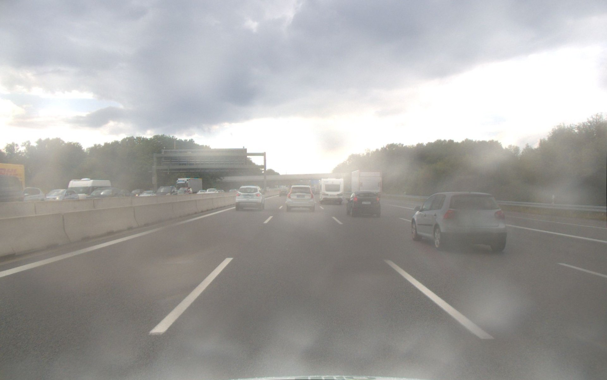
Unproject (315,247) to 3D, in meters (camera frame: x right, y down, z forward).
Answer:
(0.20, 1.55, 13.73)

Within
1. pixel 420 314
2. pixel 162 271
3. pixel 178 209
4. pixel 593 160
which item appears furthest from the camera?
pixel 593 160

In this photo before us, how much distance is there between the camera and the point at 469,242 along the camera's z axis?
38.4 ft

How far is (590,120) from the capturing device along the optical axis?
164ft

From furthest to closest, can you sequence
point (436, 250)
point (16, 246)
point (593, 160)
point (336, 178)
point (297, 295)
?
point (336, 178)
point (593, 160)
point (436, 250)
point (16, 246)
point (297, 295)

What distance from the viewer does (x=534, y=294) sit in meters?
7.62

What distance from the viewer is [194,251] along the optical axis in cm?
1270

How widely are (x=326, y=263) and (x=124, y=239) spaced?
291 inches

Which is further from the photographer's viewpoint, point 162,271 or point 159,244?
point 159,244

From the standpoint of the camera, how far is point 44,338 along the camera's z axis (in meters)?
5.24

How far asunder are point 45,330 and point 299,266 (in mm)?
5503

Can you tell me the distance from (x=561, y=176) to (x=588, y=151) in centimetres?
739

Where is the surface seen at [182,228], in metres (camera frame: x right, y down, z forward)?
(-4.78, 1.50, 19.41)

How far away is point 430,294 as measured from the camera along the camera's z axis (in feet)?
24.9

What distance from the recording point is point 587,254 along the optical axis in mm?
12558

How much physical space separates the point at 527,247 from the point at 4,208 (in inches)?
700

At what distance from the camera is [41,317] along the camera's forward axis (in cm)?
607

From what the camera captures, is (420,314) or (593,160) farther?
(593,160)

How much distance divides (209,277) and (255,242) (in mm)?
5865

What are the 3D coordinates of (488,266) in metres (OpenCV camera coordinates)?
(3.76, 1.58, 10.67)

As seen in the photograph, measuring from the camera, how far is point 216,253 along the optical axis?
1197cm

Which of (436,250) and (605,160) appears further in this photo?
(605,160)

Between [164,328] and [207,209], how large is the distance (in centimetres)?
2979
